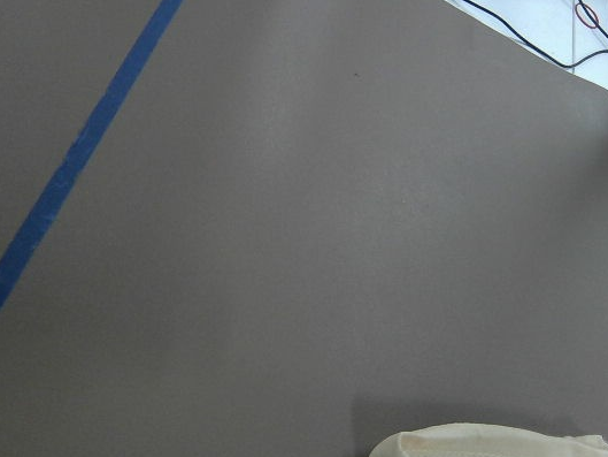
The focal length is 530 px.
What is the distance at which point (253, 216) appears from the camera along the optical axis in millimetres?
284

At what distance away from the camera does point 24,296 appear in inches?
9.07

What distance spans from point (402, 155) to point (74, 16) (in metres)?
0.203

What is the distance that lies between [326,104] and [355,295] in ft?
0.400

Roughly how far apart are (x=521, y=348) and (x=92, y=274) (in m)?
0.241

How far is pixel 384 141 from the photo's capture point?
338 mm

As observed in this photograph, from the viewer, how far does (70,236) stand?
246mm

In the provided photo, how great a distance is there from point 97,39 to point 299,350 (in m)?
0.195

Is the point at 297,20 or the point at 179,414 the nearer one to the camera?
the point at 179,414

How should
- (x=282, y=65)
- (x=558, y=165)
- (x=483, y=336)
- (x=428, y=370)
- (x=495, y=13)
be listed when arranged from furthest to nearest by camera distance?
1. (x=495, y=13)
2. (x=558, y=165)
3. (x=282, y=65)
4. (x=483, y=336)
5. (x=428, y=370)

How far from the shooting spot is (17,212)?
24.2 cm

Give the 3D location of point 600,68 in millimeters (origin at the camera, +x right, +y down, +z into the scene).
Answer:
(379, -205, 665)

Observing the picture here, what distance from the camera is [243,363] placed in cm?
25.3

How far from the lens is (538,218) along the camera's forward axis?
36.3cm

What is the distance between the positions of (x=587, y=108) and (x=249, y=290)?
336mm

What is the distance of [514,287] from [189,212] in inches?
8.05

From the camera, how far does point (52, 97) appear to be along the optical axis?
0.268 metres

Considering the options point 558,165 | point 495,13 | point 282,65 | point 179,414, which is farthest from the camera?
point 495,13

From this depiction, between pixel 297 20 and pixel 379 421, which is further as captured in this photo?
pixel 297 20

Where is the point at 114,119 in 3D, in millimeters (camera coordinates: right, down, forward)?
(-96, -55, 275)

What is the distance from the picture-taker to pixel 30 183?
0.815 feet

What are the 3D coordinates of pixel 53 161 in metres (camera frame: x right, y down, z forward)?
(-0.117, -0.031, 0.256)

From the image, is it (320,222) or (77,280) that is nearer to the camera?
(77,280)
